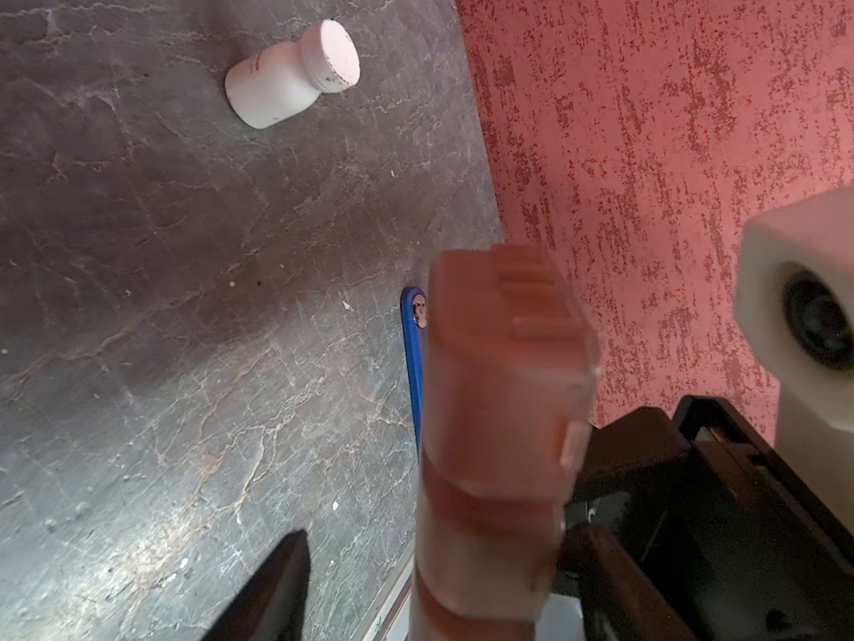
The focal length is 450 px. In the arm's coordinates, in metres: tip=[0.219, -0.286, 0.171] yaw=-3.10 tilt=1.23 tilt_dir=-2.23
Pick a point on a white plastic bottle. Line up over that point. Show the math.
White plastic bottle: pixel (276, 82)
Where the gripper would land: (48, 521)
Gap right in the image ≈ 0.038 m
Gap up in the image ≈ 0.201 m
Image right, in the arm's axes = (cos(yaw), sin(yaw)) = (cos(-3.10), sin(-3.10)) = (-0.999, -0.042)
Image up, in the arm's axes = (-sin(yaw), cos(yaw)) = (0.042, -0.999)
Move = gap right * image right + gap up * image up = 0.038 * (-0.999, -0.042) + 0.201 * (0.042, -0.999) = (-0.030, -0.202) m
Goal = tip + move = (0.219, -0.286) + (-0.030, -0.202) = (0.189, -0.488) m
Length of the move = sqrt((-0.030)^2 + (-0.202)^2) = 0.204 m
Lined up already (within 0.02 m)? 0.204 >= 0.02, so no
